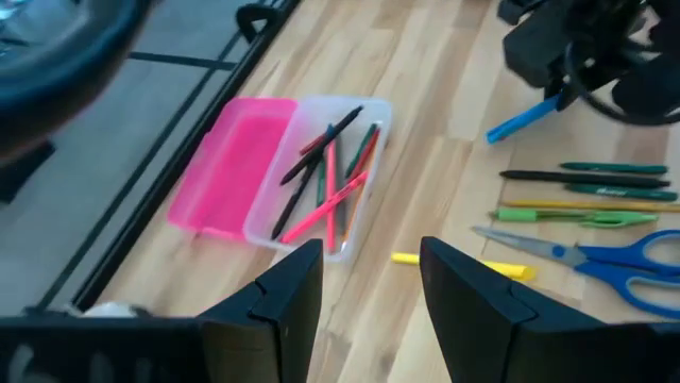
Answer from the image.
Prompt: How much farther forward along the approach axis is the pink pen seen at (x=334, y=200) than the fingertips? Reply in plain English.
Response: 284 mm or so.

Prompt: I'm aiming for the pink pen seen at (x=334, y=200): left or right from here? Reply in plain English.
Response: Left.

